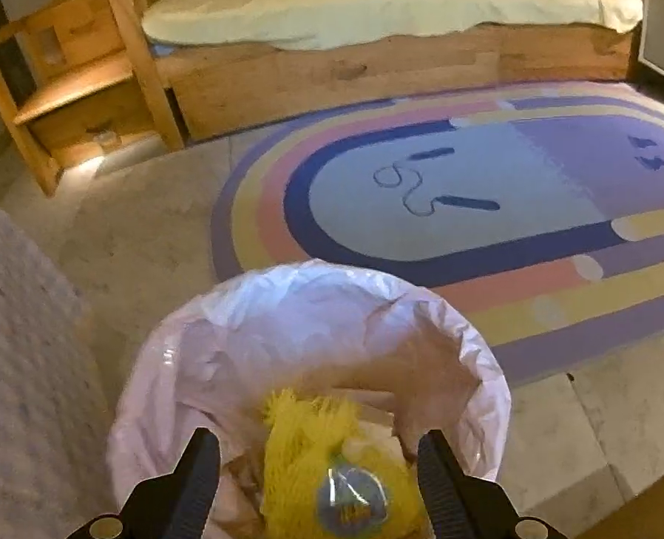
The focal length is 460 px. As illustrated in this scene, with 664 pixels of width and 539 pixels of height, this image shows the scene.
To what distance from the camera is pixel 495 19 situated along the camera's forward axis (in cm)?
108.7

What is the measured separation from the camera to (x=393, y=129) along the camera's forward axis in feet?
3.616

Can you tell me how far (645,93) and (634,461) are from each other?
4.371 ft

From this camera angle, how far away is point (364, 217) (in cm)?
86.2

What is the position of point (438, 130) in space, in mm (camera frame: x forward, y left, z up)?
(1073, -262, 347)

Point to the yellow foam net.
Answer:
(333, 491)

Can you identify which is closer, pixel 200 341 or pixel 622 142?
pixel 200 341

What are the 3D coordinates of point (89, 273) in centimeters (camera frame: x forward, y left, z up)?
(88.4, 51.8, 0.5)

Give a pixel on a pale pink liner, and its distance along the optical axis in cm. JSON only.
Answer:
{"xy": [311, 306], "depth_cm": 38.5}

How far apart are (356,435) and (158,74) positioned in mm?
1066

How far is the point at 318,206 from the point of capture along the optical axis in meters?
0.905

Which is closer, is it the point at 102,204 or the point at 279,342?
the point at 279,342

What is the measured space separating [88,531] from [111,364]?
2.349 feet

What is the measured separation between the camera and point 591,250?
0.722 m

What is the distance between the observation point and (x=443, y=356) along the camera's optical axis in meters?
0.325

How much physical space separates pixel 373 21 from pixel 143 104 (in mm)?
704

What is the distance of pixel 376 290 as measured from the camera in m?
0.358

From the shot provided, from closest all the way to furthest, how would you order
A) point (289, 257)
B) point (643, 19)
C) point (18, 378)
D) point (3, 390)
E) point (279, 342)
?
point (3, 390)
point (18, 378)
point (279, 342)
point (289, 257)
point (643, 19)

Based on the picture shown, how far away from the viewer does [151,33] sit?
38.73 inches
